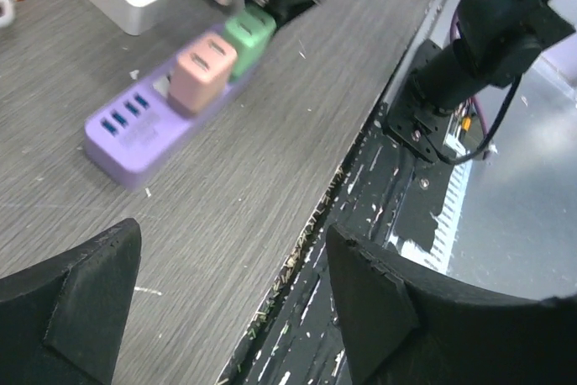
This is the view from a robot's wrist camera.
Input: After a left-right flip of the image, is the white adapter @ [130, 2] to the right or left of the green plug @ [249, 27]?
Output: Right
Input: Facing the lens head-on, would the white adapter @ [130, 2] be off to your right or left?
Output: Right
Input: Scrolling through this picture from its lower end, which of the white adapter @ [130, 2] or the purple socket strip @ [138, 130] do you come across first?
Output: The purple socket strip
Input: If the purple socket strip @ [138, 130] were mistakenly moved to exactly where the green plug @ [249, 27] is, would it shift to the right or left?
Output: Right
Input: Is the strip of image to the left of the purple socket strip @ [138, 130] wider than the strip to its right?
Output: No
